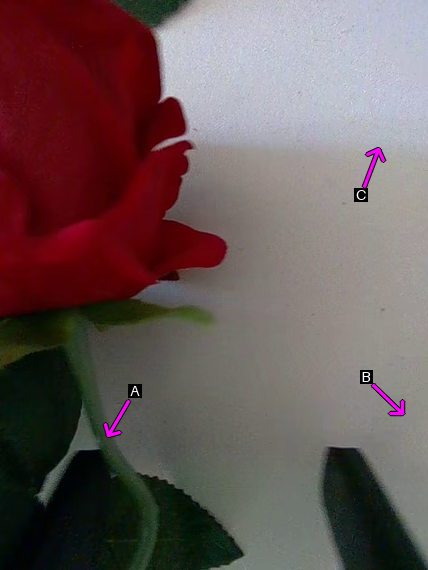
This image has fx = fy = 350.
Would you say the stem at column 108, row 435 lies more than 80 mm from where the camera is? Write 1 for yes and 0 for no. 1
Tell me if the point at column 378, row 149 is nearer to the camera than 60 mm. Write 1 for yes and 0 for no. 0
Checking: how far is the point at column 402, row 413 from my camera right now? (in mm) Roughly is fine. 107 mm.
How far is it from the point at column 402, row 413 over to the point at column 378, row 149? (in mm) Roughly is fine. 85 mm.
